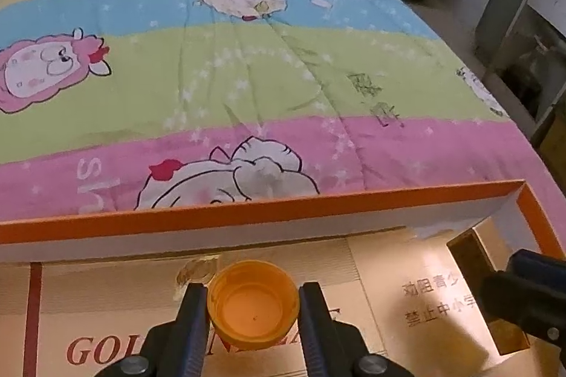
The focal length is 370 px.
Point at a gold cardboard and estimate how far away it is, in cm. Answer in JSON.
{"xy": [115, 320], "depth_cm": 13.9}
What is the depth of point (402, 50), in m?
0.306
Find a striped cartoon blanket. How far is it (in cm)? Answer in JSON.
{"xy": [236, 66], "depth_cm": 25.2}
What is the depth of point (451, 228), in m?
0.183
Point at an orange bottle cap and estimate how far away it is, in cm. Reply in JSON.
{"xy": [254, 305], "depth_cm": 12.2}
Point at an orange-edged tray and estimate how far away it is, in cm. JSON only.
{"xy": [236, 212], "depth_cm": 14.6}
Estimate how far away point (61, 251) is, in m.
0.143
